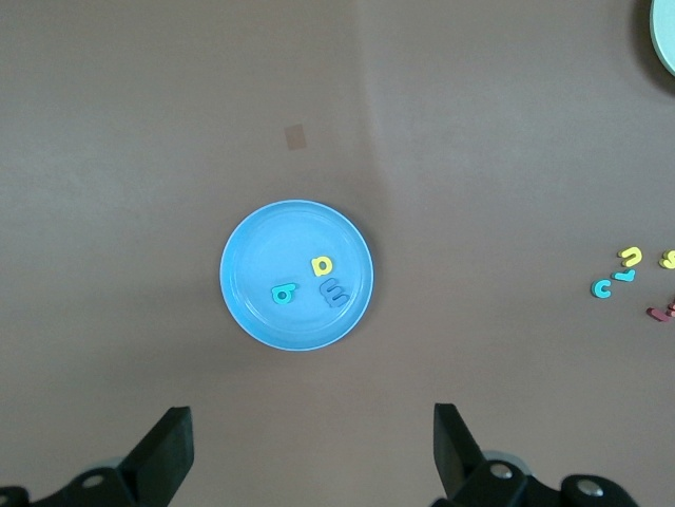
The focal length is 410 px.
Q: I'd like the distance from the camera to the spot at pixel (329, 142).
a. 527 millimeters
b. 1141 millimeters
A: a. 527 millimeters
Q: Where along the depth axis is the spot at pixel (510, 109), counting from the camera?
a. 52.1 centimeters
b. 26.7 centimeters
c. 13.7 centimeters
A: a. 52.1 centimeters
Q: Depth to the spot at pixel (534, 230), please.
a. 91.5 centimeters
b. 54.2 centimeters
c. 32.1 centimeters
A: b. 54.2 centimeters
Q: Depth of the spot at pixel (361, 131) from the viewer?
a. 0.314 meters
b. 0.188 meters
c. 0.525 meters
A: c. 0.525 meters
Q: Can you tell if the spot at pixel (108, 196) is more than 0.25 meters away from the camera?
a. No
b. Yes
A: b. Yes
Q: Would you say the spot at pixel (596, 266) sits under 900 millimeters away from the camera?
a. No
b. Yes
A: b. Yes
